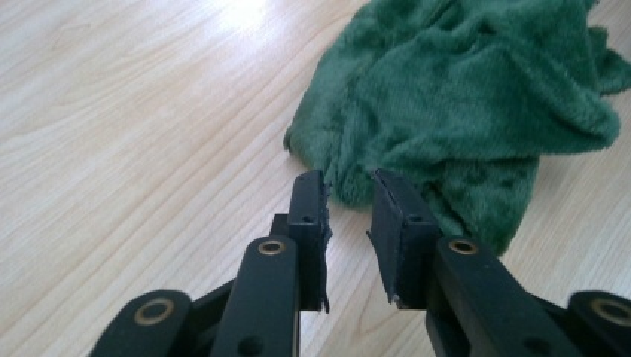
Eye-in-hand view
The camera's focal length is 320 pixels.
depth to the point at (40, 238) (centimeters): 17.4
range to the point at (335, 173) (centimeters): 12.8
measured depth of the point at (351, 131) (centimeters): 13.8
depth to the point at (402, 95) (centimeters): 13.8
